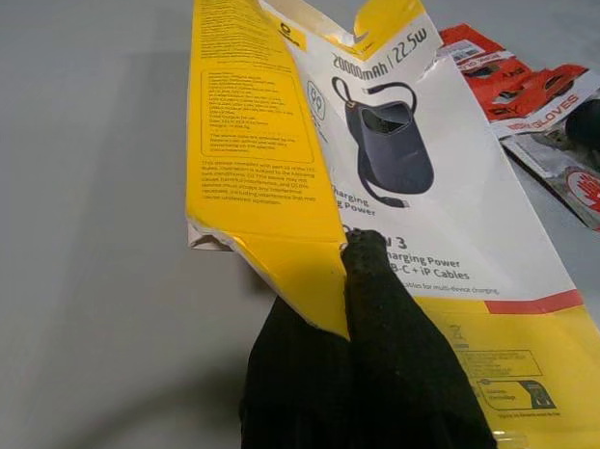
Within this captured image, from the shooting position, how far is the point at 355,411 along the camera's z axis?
62 millimetres

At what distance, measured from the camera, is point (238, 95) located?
11.1cm

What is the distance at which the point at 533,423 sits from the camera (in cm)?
9.4

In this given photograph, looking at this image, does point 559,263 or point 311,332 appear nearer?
point 311,332

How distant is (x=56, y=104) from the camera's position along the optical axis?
0.192m

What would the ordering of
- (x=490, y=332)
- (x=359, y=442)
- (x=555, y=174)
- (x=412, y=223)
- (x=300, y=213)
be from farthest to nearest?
(x=555, y=174), (x=412, y=223), (x=490, y=332), (x=300, y=213), (x=359, y=442)

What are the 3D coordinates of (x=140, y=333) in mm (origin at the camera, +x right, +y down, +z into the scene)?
(-52, 35, 126)

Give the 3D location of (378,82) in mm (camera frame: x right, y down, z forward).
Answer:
(39, -71, 195)

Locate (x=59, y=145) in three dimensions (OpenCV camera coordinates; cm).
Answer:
(-10.7, -3.5, 17.5)

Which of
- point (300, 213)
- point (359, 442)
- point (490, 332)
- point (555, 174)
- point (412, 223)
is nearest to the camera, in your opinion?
point (359, 442)

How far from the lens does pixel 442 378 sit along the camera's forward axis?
0.061 metres

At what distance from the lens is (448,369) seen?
0.062 metres

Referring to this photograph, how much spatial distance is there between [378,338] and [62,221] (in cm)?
13.7

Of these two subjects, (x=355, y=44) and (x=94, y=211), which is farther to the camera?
(x=355, y=44)

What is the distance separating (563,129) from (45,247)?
25.0cm

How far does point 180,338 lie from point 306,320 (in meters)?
0.072

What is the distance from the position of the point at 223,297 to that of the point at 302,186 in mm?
60

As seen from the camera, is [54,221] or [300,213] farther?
[54,221]

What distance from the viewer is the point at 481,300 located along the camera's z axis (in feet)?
0.392

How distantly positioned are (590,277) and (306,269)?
0.136 meters

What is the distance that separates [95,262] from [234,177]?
0.267 feet

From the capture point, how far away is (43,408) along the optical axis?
111 mm

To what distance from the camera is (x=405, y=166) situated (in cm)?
16.2
